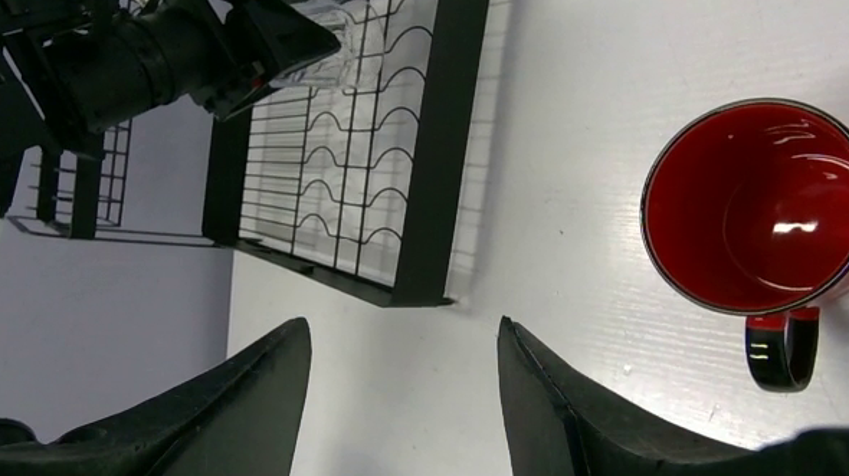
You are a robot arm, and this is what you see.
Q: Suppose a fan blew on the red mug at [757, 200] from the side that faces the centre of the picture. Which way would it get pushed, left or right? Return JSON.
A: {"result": "right"}
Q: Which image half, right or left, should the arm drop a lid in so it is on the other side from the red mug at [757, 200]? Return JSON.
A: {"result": "left"}
